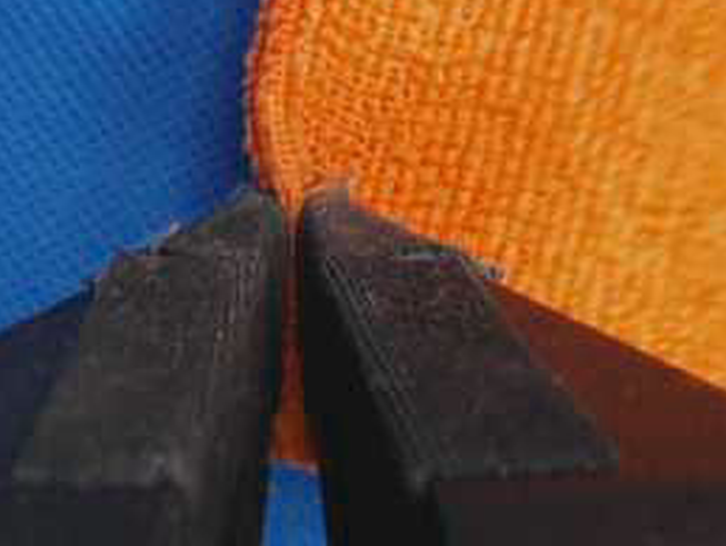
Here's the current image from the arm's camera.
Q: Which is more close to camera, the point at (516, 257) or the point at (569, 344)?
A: point at (569, 344)
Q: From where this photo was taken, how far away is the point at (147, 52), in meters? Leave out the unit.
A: 0.171
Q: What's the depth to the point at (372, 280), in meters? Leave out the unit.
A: 0.119
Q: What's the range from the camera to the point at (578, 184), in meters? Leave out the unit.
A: 0.176
